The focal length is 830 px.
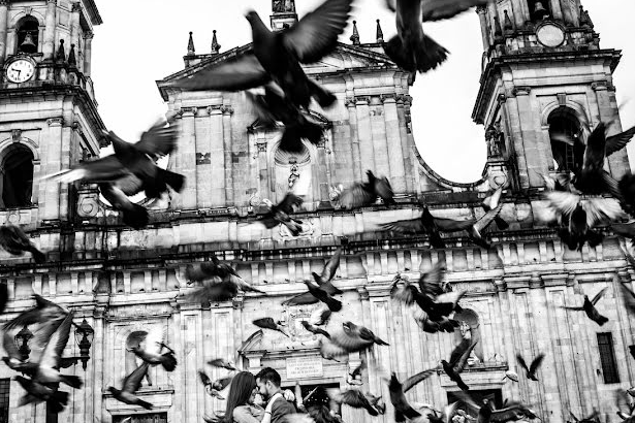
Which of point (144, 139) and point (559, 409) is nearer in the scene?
point (144, 139)

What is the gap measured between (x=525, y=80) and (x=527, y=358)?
9855 millimetres

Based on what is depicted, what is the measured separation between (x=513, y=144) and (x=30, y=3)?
18195 mm

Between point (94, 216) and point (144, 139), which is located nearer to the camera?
point (144, 139)

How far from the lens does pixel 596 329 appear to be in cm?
2567

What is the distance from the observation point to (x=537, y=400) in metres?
24.8

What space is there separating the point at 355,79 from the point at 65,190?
10653 millimetres

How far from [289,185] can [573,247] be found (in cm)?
1994

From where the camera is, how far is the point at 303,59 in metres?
6.68

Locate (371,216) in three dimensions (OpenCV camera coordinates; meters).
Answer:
(1.77, 0.16, 27.27)

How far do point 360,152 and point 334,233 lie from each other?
10.4 feet

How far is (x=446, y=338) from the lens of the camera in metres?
25.9

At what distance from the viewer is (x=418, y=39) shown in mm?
7031

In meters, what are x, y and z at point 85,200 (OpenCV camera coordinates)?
(-7.89, -0.36, 28.19)

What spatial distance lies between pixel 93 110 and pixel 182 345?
10.2 m

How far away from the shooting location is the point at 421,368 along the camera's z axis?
2525 centimetres

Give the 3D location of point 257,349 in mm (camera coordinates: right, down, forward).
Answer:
(-1870, 4303, 25734)

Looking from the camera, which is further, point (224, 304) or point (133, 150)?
point (224, 304)

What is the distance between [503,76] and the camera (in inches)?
1143

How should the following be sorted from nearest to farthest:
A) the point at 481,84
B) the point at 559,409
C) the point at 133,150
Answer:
the point at 133,150
the point at 559,409
the point at 481,84

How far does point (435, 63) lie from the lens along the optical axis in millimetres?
7275

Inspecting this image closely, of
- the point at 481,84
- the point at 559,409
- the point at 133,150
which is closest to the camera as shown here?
the point at 133,150

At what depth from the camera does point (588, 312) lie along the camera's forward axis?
403 inches
